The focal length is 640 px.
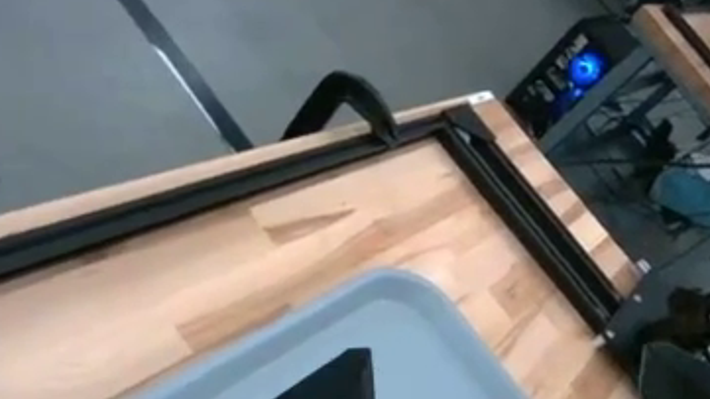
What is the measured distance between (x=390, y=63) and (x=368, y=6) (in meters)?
0.387

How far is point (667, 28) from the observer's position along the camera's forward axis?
1857mm

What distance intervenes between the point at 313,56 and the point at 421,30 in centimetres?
81.3

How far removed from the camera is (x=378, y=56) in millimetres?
2660

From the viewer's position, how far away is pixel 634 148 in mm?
2944

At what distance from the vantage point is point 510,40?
3526mm

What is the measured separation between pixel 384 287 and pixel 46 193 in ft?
3.802

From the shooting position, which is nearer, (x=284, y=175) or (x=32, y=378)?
(x=32, y=378)

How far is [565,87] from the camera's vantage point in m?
2.741

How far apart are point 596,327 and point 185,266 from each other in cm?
47.1

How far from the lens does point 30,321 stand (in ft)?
1.368

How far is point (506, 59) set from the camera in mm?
3325

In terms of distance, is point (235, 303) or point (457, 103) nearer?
point (235, 303)

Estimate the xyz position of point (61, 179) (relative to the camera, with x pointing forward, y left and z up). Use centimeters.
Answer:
(154.0, 64.6, 3.8)

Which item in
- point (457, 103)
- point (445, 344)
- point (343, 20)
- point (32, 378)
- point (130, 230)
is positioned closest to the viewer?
point (32, 378)

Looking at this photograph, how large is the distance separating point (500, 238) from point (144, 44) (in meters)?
1.549

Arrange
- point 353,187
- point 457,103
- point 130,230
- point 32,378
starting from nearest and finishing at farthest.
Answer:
point 32,378
point 130,230
point 353,187
point 457,103

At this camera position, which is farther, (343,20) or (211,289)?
(343,20)

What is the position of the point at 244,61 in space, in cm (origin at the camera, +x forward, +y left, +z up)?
(217.6, 34.2, 43.7)

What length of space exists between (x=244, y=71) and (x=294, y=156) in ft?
5.212

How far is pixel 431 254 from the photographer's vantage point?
0.651 meters

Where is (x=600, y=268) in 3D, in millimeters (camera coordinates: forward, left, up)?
(796, -322, -89)

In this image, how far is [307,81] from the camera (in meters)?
2.286
